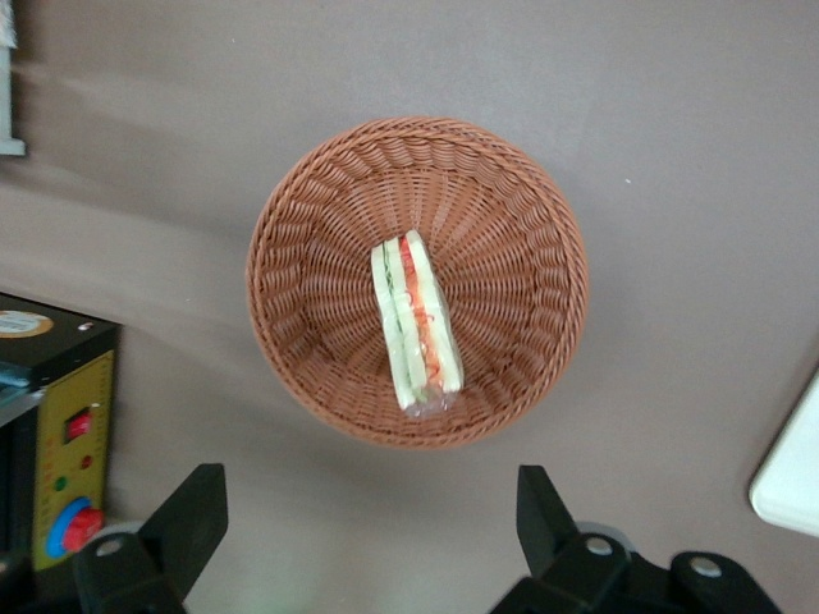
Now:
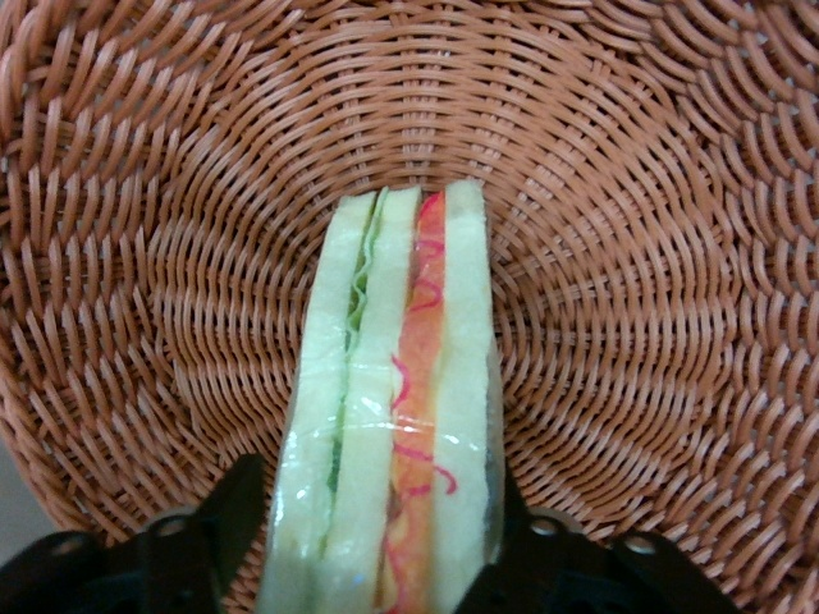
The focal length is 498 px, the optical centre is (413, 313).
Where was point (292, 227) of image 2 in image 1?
[354, 265]
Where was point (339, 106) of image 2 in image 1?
[359, 216]
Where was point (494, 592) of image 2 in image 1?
on the gripper
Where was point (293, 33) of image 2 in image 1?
[336, 198]
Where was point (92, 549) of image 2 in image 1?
on the gripper
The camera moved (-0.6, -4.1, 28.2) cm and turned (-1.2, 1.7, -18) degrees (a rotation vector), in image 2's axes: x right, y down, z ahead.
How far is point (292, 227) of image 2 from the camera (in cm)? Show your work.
Match in image 1: (354, 265)
Lens distortion: small
Corrected for the turn = (354, 265) rotated by (1.2, -1.7, 18) degrees = (359, 236)
Parallax in x = 359 - 292 = 67 px
Pixels from centre = 359 - 413 = -54 px
Depth = (focal length · move right - pixels from centre · move ahead) / parallax = (498 · (-0.6) - (-54) · 28.2) / 67 = (-298.8 - (-1522.8)) / 67 = 1224 / 67 = 18.3 cm
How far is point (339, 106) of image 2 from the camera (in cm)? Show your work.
Match in image 1: (359, 216)
Lens distortion: small
Corrected for the turn = (359, 216) rotated by (1.2, -1.7, 18) degrees = (379, 191)
Parallax in y = 191 - 106 = 85 px
Pixels from centre = 191 - 313 = -122 px
Depth = (focal length · move down - pixels from centre · move ahead) / parallax = (498 · (-4.1) - (-122) · 28.2) / 85 = (-2041.8 - (-3440.4)) / 85 = 1398.6 / 85 = 16.5 cm
